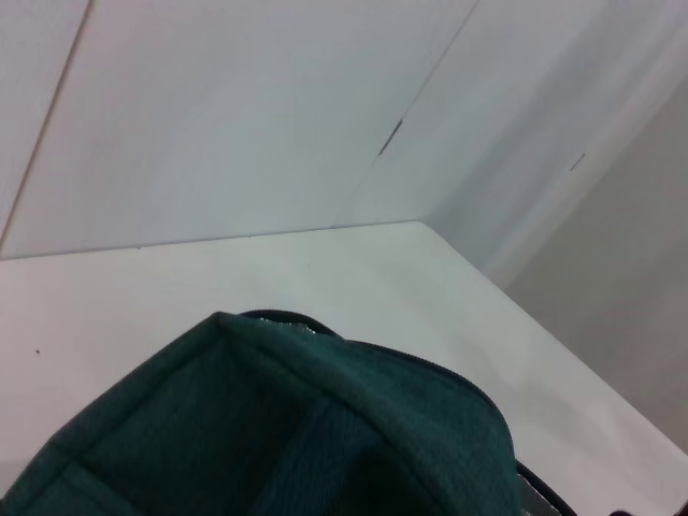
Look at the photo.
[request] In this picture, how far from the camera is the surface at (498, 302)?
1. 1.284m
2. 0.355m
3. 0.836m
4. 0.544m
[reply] 3
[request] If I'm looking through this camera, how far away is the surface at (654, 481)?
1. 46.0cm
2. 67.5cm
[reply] 2
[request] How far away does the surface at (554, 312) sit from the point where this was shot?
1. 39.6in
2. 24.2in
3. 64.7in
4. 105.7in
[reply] 3
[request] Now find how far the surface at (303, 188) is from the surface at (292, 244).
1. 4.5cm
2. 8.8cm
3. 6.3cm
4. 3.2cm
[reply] 3
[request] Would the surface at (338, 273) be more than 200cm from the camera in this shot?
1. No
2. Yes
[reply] 1
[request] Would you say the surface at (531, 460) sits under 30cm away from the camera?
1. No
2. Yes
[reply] 1
